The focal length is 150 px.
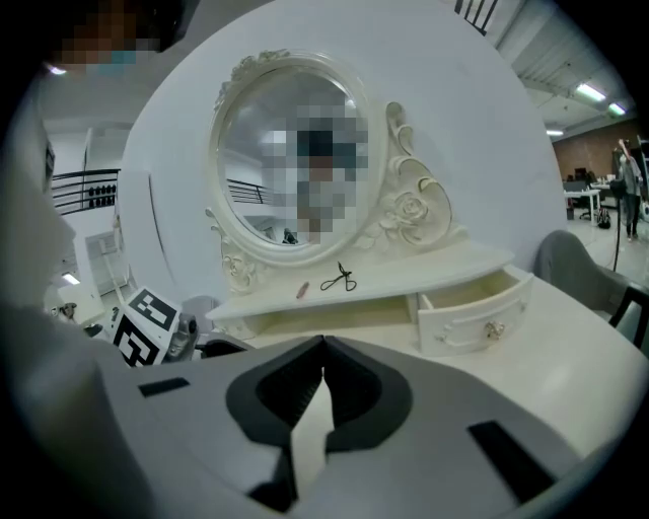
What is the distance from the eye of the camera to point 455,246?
0.257 meters

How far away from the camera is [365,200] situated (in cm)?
28.9

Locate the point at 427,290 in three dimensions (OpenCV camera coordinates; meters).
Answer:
(0.141, 0.044, 0.189)

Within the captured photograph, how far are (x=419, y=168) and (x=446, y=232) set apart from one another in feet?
0.462

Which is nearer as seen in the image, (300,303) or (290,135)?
(300,303)

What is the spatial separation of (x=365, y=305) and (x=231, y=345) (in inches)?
11.09

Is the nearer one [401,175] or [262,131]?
[401,175]

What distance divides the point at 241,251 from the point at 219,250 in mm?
197

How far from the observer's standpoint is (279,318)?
42.7cm

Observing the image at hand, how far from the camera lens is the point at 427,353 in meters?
0.163

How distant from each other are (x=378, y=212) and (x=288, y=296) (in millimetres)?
267

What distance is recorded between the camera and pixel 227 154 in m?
0.408

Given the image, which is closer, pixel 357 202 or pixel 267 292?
pixel 357 202

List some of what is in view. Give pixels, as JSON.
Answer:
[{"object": "drawer", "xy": [475, 304]}]

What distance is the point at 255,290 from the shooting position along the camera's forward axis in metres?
0.455

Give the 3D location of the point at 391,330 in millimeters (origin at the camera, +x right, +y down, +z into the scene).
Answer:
(115, 127, 242)

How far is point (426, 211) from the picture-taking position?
0.255m

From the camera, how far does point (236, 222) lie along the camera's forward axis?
423 millimetres
